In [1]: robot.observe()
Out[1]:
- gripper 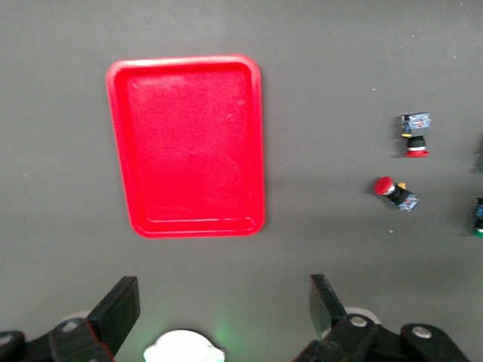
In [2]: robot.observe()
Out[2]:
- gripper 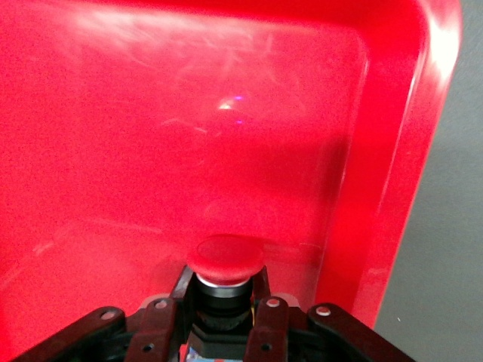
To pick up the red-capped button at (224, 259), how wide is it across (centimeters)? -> 3.6 centimetres
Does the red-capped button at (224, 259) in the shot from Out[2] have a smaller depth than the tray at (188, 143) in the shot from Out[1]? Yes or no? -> Yes
